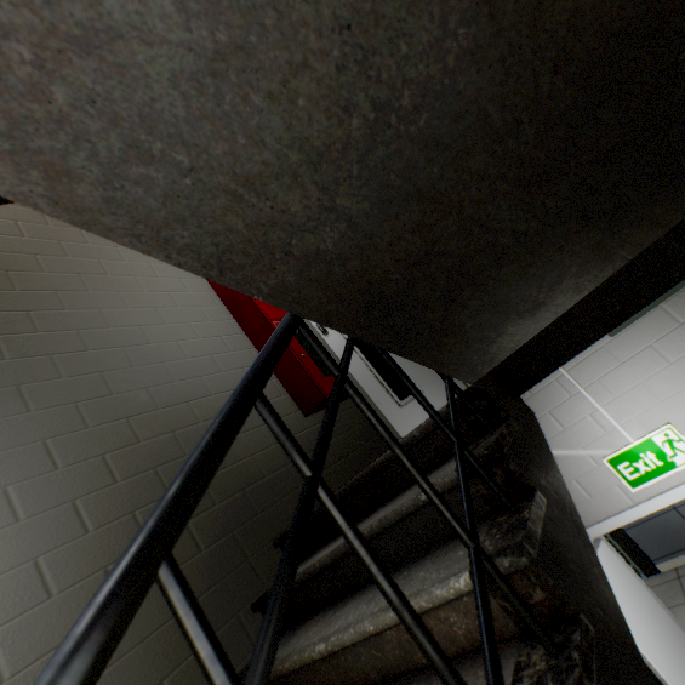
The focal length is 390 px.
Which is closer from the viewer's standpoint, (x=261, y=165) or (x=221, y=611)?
(x=261, y=165)

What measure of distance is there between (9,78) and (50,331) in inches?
82.1

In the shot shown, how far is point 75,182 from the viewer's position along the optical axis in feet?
2.08

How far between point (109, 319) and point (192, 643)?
2553 millimetres

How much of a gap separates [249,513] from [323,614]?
0.80 m

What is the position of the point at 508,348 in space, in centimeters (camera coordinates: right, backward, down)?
(55, -132, 2)

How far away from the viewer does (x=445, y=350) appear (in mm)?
1235

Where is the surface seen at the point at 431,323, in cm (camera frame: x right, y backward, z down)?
(25, -112, -5)

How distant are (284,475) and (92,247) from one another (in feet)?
7.24

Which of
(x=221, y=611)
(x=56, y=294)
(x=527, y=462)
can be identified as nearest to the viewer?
(x=527, y=462)

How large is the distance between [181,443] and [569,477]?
9.25 feet

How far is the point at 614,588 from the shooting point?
262 cm

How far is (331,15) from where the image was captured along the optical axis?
58 cm

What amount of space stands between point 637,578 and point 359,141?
3693 millimetres

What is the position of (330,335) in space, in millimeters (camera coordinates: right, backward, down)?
(-96, -2893, -49)

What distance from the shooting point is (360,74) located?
645 mm

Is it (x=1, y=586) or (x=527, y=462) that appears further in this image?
(x=1, y=586)

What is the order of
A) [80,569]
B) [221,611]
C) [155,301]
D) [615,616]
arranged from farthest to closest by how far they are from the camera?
1. [155,301]
2. [221,611]
3. [80,569]
4. [615,616]

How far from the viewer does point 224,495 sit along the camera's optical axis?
2168 millimetres

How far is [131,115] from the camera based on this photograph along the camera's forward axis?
60cm

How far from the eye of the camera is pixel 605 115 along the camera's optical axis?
32.2 inches

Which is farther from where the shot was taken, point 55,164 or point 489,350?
point 489,350

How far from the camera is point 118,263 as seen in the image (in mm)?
2934
